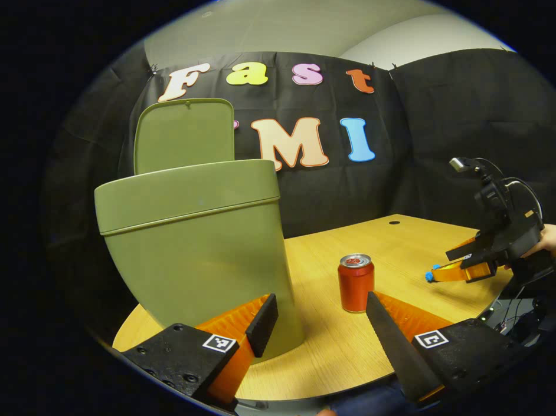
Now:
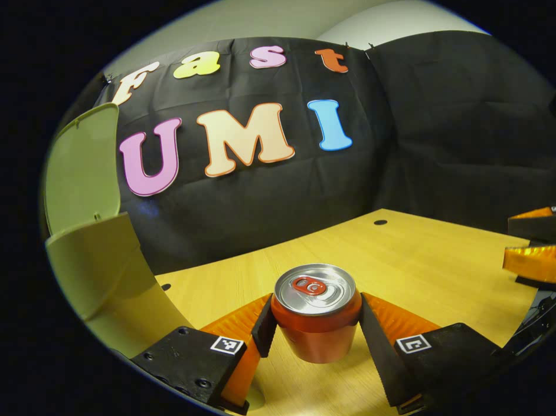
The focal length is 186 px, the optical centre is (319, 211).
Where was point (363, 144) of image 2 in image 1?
[384, 157]
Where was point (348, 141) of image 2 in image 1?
[372, 155]
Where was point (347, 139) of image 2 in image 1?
[371, 153]
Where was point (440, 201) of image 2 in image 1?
[446, 209]
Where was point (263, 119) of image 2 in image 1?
[305, 131]
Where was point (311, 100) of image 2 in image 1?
[343, 117]
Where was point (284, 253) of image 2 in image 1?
[317, 241]
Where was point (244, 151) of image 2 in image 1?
[289, 155]
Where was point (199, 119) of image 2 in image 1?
[253, 124]
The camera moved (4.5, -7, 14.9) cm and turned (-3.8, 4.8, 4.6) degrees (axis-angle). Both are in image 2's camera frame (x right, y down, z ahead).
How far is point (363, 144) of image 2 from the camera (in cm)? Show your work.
In image 1: (384, 157)
Lens distortion: too large to triangulate
Estimated depth ≈ 75.0 cm
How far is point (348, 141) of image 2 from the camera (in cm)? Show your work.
In image 1: (372, 155)
Lens distortion: too large to triangulate
Estimated depth ≈ 73.5 cm
